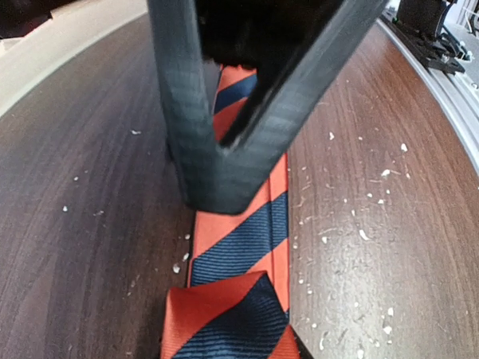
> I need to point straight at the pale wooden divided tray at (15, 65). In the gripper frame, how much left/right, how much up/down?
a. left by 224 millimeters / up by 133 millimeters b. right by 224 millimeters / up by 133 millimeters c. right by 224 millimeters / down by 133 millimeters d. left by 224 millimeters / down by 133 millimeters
a
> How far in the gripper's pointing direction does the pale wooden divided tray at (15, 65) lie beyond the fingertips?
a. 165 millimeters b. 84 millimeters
a
